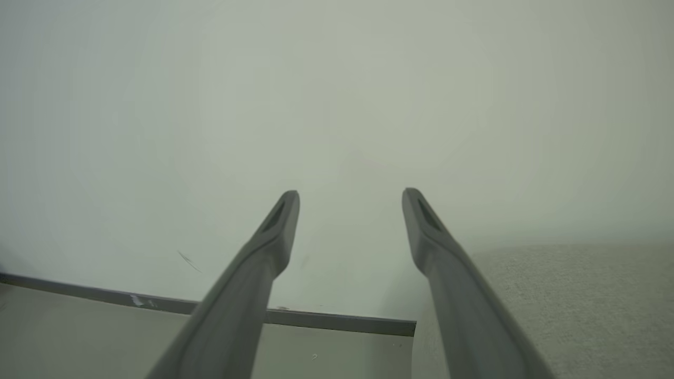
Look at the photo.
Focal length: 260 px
Order point (209, 192) and point (89, 365) by distance to the camera: which is closest?

Point (209, 192)

Need depth of point (628, 303) from the camera.

Approx. 188 millimeters

please estimate depth for point (513, 287)

Approx. 228 millimeters

